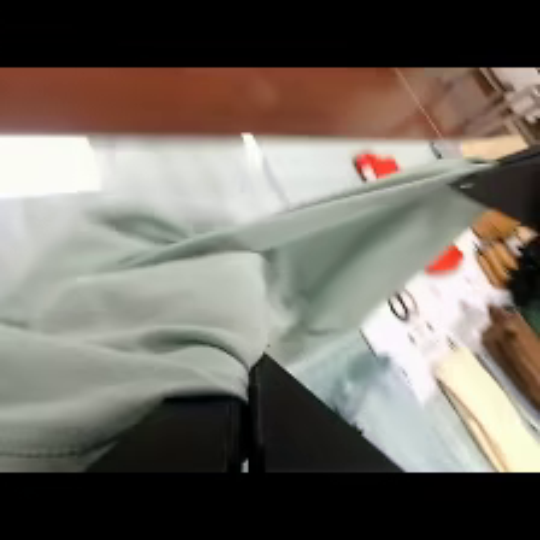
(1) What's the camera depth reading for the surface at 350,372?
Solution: 0.874 metres
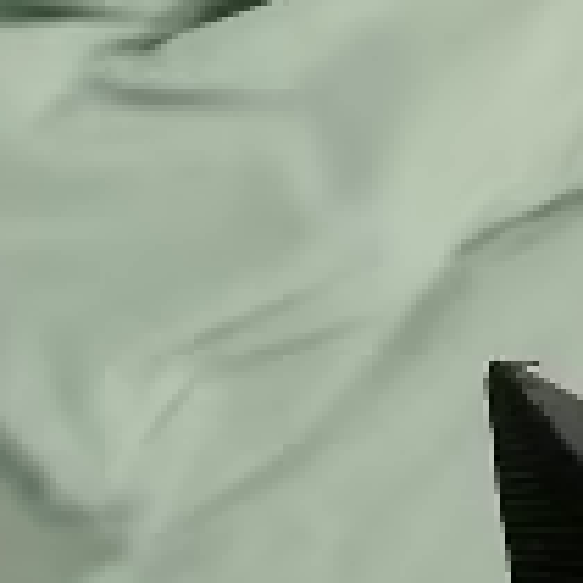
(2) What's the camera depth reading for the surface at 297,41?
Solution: 0.343 metres
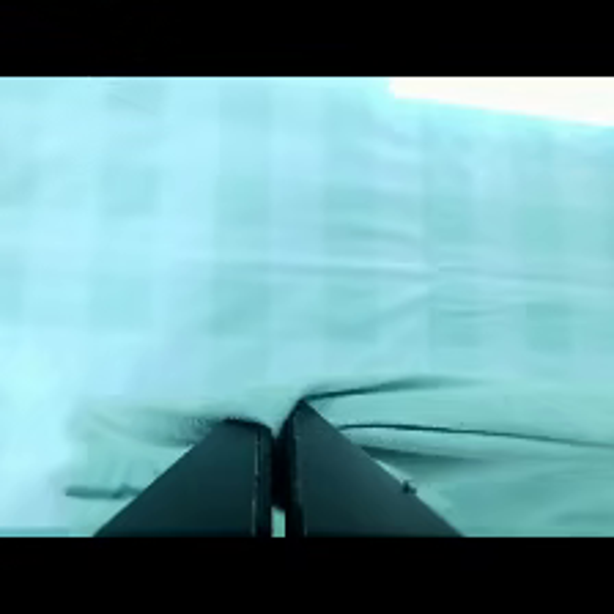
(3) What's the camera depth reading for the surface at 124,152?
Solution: 0.425 metres
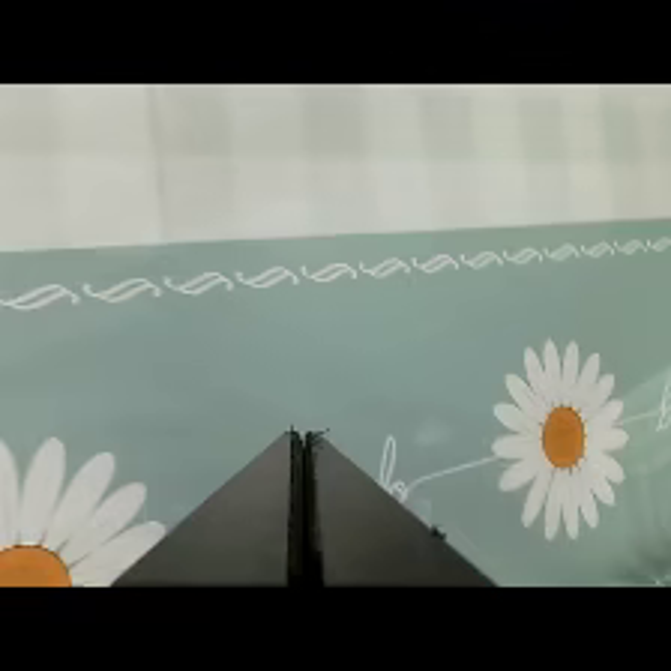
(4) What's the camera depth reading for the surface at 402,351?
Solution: 0.374 metres
